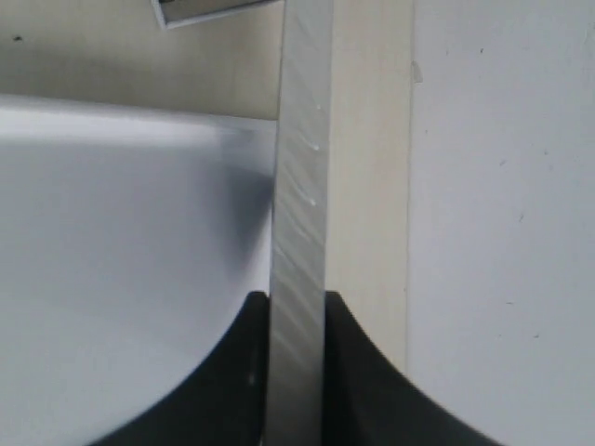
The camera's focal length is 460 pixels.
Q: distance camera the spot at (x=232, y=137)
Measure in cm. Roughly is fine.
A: 28 centimeters
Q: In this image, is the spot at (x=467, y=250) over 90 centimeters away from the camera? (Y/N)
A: N
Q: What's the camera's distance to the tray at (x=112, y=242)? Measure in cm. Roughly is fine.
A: 24 centimeters
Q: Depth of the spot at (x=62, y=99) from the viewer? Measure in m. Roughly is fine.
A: 0.21 meters
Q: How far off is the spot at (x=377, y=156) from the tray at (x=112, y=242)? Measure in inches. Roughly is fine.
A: 10 inches
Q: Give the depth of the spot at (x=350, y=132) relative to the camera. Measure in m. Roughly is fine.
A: 0.39 meters
